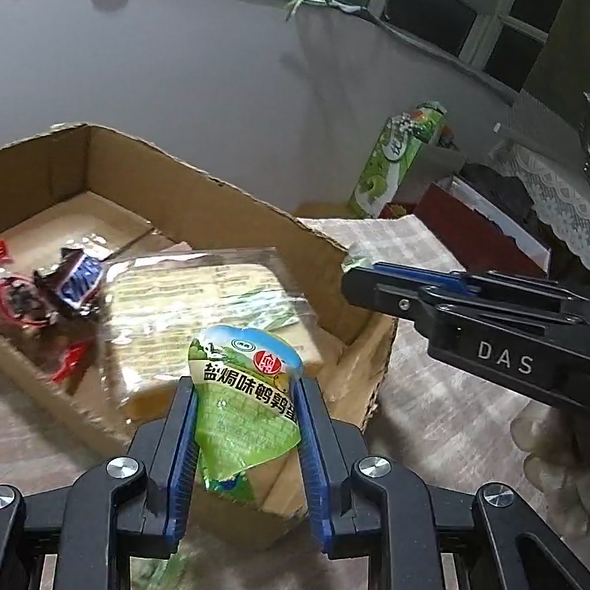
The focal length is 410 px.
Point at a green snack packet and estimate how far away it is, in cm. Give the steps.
Pixel: (243, 371)
Opposite edges: (197, 410), (292, 401)
Apparent span = sqrt((292 - 197)^2 + (410 - 401)^2) = 95 px
Real span ≈ 2.6 cm
Depth = focal length * real span / apparent span = 410 * 2.6 / 95 = 11.2 cm
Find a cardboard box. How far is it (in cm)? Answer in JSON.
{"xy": [48, 188], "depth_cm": 28.2}
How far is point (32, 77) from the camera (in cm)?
49.8
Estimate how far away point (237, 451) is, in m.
0.098
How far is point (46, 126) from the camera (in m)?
0.561
